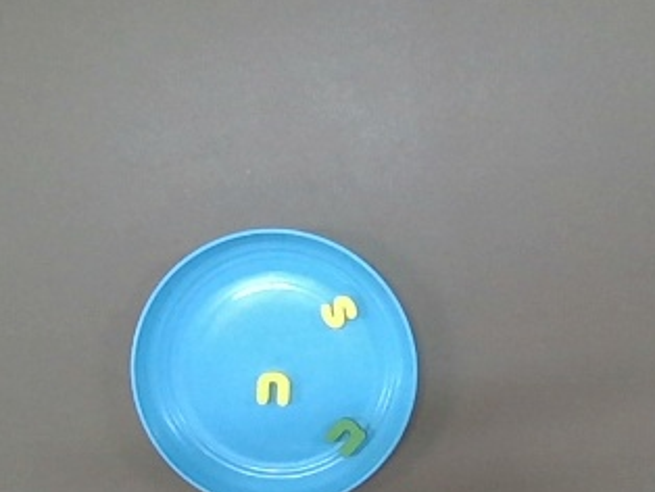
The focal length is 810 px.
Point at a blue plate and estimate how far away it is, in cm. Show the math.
Position in the image: (274, 347)
Opposite edges: (174, 269), (374, 470)
Span in the image = sqrt((374 - 174)^2 + (470 - 269)^2) = 284 px
True span: about 19.8 cm
Distance = focal length * true span / span in the image = 810 * 19.8 / 284 = 56.5 cm
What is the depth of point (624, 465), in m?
0.59
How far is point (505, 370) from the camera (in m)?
0.58
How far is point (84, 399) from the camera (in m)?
0.58
